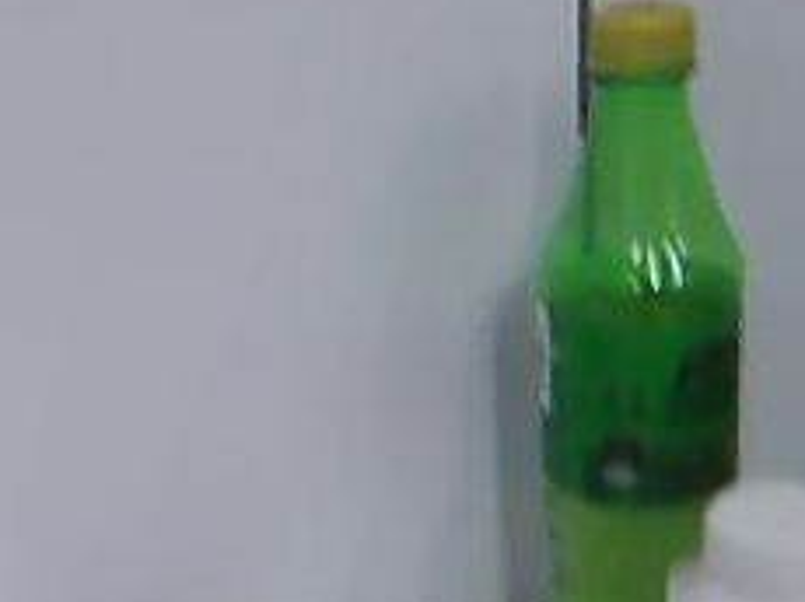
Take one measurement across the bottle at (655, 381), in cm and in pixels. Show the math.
Real size: about 5.8 cm
Opposite edges: (540, 381), (736, 381)
Apparent size = 736 - 540 = 196 px
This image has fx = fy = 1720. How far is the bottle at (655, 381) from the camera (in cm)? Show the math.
Depth = focal length * real size / apparent size = 1720 * 5.8 / 196 = 50.9 cm
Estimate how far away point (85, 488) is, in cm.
63.6
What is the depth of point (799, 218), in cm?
59.8
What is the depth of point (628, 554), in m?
0.534
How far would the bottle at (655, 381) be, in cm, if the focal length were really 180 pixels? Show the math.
Depth = focal length * real size / apparent size = 180 * 5.8 / 196 = 5.3 cm
